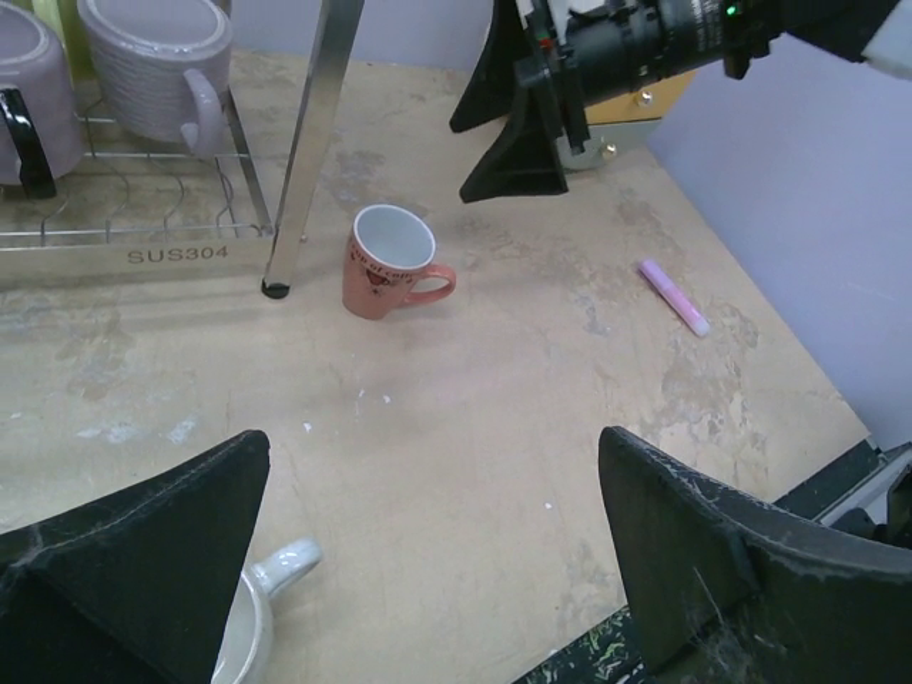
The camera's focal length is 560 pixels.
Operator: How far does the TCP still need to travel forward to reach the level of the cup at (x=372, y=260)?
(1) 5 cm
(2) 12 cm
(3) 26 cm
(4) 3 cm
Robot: (3) 26 cm
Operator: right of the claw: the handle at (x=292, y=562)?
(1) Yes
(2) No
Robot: (2) No
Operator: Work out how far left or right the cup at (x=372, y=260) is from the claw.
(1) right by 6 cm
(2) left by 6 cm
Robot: (2) left by 6 cm
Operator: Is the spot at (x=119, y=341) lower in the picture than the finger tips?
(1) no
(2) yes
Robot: (1) no
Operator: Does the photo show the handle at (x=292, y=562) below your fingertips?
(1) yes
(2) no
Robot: (1) yes
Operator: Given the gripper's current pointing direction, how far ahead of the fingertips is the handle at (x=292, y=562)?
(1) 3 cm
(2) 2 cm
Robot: (1) 3 cm
